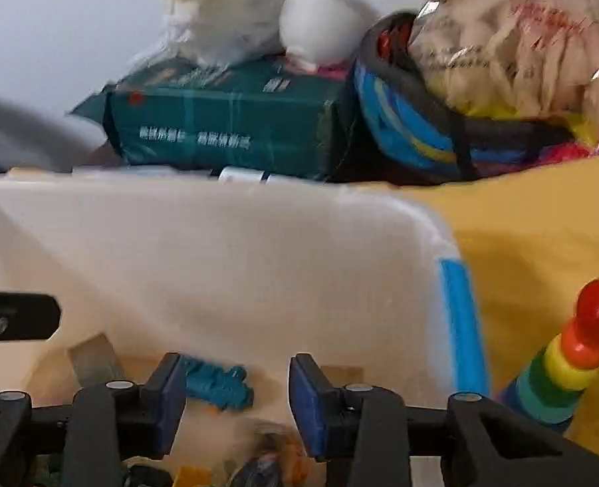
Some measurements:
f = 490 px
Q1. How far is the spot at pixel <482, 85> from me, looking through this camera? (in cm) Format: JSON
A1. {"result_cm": 38.6}

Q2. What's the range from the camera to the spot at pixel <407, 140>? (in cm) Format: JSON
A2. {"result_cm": 44.2}

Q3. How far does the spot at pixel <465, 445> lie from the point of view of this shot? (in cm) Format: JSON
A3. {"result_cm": 7.6}

